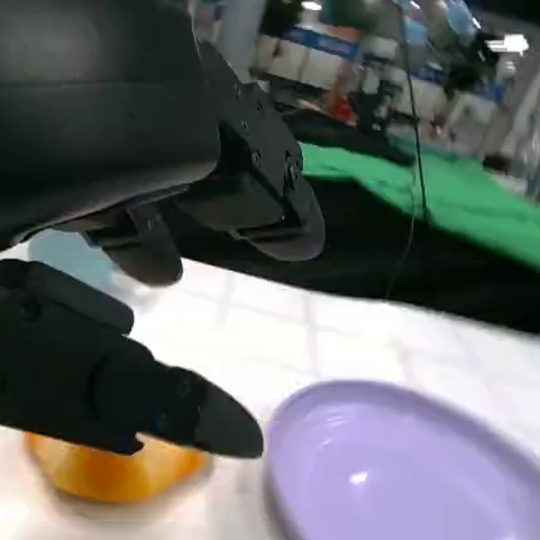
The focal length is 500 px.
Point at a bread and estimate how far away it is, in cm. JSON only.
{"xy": [115, 470], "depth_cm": 24.6}
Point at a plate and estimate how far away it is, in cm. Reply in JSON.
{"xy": [411, 500], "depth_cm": 29.4}
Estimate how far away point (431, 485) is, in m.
0.31
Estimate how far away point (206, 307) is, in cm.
45.4
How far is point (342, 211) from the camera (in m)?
0.71
